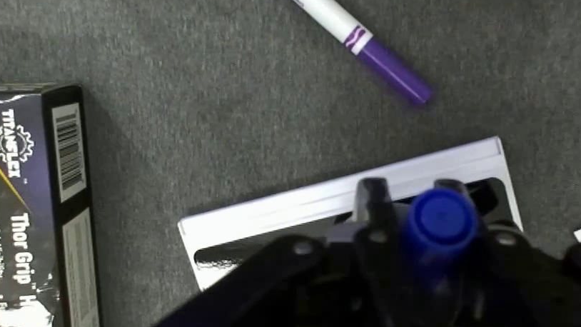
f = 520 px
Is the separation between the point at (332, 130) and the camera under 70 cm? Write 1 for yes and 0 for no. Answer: 1
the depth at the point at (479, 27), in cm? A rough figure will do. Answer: 27 cm.
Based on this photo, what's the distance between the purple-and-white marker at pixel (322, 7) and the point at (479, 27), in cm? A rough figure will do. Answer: 8 cm.
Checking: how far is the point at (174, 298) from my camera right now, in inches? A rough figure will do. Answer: 14 in.
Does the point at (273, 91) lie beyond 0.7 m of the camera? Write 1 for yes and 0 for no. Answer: 0
